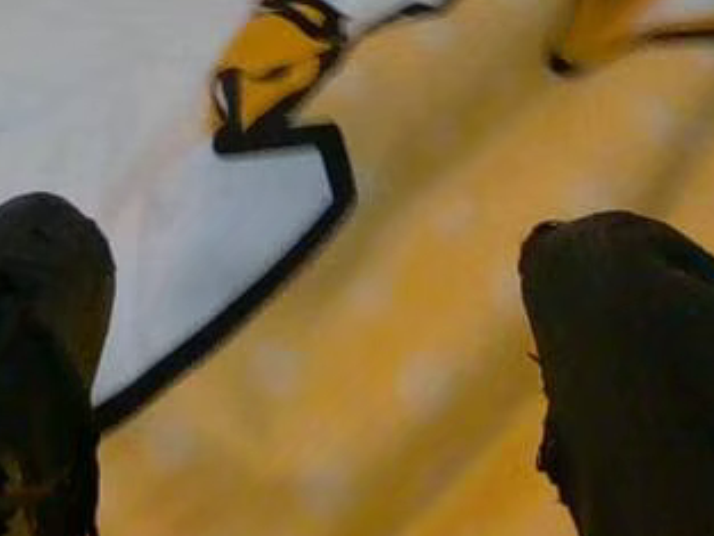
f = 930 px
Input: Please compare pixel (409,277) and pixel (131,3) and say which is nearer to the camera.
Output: Pixel (409,277) is closest.
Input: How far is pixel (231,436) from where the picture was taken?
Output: That's 19.0 centimetres.
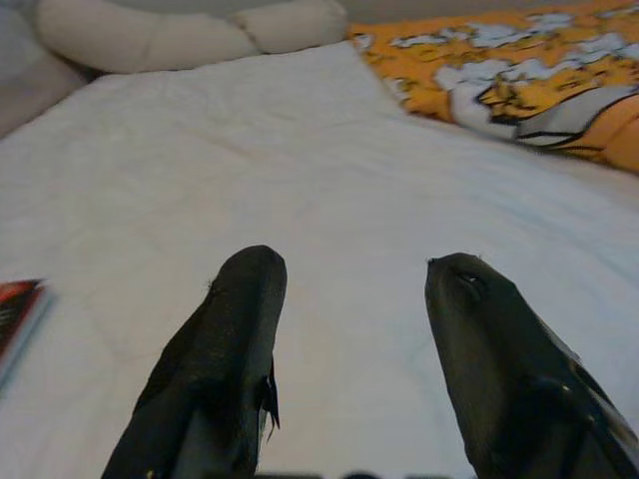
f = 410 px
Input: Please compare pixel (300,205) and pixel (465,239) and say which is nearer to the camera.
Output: Pixel (465,239) is closest.
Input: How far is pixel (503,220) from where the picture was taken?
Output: That's 40.9 centimetres.
